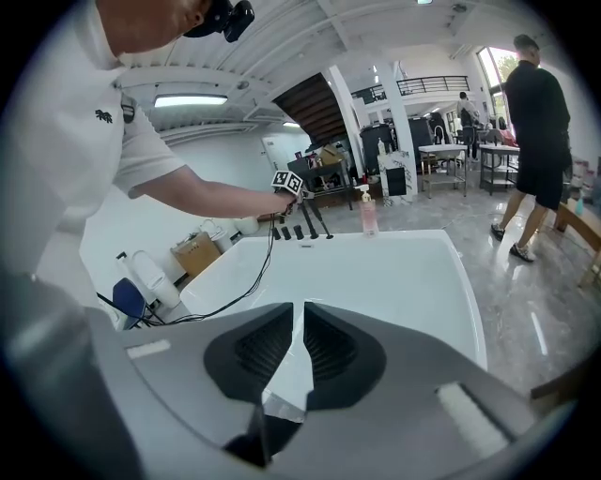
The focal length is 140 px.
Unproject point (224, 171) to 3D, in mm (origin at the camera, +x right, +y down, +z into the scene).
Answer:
(-1815, -1550, 3034)

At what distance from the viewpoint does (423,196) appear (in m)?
1.937

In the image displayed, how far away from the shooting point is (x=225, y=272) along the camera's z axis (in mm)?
1023

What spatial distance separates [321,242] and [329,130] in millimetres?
4328

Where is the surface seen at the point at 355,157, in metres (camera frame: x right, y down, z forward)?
(1.076, -1.503, 2.464)

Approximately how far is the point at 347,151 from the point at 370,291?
314.4 cm

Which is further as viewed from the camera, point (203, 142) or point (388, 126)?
point (203, 142)

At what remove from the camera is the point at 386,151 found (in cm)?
194.9

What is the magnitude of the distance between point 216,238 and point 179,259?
0.743 meters

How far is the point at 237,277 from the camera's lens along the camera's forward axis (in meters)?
1.086

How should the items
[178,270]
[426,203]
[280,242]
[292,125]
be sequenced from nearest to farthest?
1. [280,242]
2. [426,203]
3. [178,270]
4. [292,125]

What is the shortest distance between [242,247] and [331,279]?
79.8 centimetres

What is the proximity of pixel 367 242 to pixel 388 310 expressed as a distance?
0.405 meters

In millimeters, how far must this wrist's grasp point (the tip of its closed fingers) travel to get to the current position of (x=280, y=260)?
910

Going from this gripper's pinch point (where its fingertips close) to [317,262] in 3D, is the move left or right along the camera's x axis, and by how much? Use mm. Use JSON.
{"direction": "right", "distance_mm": 115}

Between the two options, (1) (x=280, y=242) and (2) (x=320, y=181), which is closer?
(1) (x=280, y=242)

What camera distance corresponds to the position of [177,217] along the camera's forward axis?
2.209 m

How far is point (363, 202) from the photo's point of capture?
590 mm

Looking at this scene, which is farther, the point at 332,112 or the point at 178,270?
the point at 332,112

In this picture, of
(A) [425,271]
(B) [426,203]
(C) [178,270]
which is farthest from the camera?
(C) [178,270]

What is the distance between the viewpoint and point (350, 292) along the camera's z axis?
0.785 metres

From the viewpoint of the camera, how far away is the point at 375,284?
68.4cm

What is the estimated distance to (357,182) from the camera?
8.631 ft

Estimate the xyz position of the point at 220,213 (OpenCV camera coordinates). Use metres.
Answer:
(-0.222, -0.061, 0.363)

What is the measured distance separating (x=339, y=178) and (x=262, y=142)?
2.885 meters

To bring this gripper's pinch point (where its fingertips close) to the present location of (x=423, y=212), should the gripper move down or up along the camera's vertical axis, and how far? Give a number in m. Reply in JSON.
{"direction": "up", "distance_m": 0.366}

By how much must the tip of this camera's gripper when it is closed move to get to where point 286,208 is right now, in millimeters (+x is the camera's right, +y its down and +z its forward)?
(-42, -151, 413)
